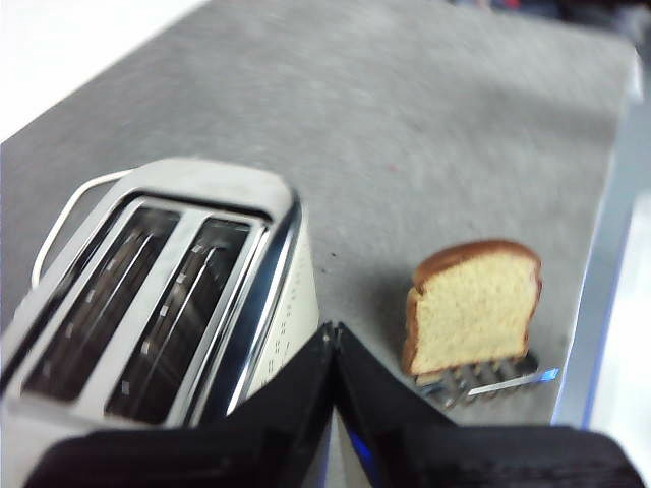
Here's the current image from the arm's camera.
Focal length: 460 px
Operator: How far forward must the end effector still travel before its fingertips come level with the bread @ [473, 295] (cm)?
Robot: 23.7 cm
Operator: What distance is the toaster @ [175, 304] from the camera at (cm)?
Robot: 30.8 cm
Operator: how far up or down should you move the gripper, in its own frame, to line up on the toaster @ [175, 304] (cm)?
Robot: down by 7.4 cm
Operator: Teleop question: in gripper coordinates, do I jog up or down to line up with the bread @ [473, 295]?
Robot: down
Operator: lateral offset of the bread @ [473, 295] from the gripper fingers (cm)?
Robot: right by 11.4 cm
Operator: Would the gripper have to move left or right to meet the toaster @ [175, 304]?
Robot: left
